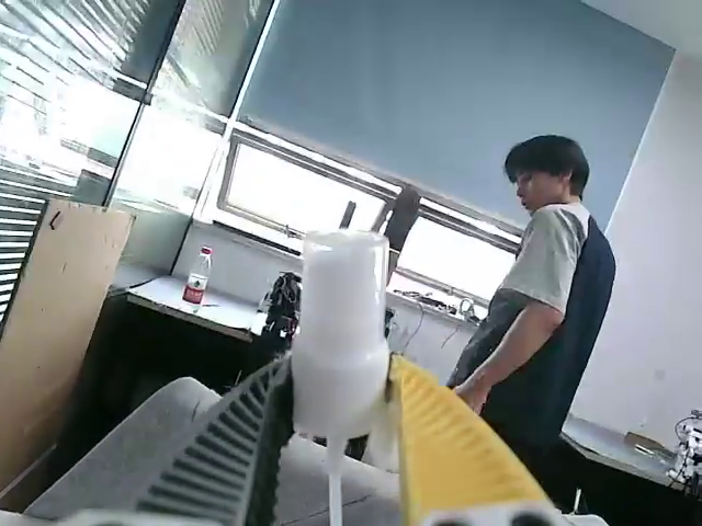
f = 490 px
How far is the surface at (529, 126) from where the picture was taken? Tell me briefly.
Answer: Somewhere near 7.8 ft.
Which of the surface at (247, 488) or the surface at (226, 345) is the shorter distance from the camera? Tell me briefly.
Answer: Going with the surface at (247, 488).
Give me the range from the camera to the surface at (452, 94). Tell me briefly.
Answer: About 7.7 ft from the camera.
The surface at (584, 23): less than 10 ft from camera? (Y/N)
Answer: Y
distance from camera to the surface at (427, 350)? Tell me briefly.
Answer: Approximately 8.2 ft.
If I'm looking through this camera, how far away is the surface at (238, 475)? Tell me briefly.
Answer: Roughly 0.3 ft.
